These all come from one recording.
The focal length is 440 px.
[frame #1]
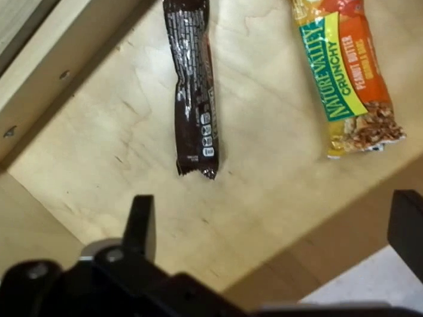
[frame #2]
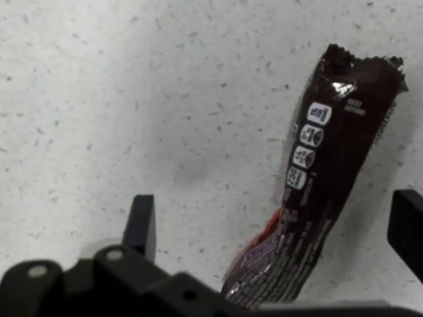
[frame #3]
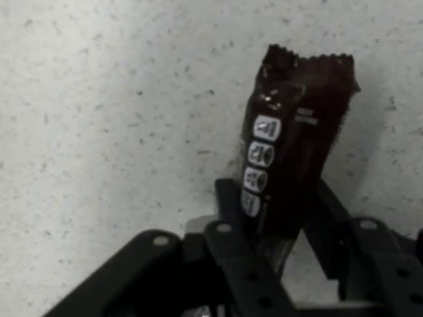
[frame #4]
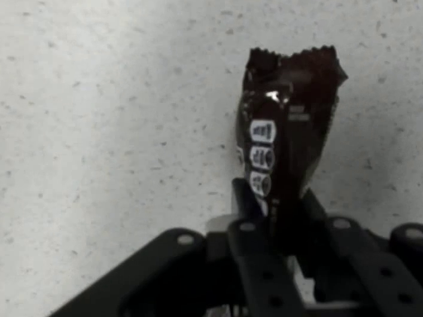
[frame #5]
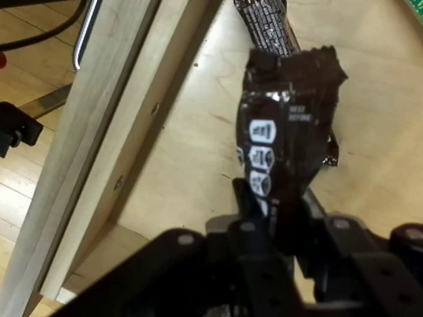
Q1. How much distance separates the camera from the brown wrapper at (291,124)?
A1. 132 mm

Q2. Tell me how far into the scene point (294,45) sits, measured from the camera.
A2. 275 mm

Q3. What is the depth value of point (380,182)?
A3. 322 mm

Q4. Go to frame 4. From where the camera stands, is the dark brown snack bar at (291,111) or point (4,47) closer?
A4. the dark brown snack bar at (291,111)

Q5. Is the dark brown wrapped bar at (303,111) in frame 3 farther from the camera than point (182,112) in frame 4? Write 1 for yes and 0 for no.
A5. 0

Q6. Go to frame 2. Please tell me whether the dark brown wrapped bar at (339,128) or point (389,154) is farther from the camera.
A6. point (389,154)

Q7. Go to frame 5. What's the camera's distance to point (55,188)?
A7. 236 mm

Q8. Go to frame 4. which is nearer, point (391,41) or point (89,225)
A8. point (391,41)

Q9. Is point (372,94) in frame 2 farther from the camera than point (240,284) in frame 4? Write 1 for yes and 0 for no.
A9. 1

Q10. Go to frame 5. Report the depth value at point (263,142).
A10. 136 mm

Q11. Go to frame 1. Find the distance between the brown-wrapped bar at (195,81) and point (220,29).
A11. 46 mm

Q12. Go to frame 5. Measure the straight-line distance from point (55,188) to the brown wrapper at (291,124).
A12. 153 mm

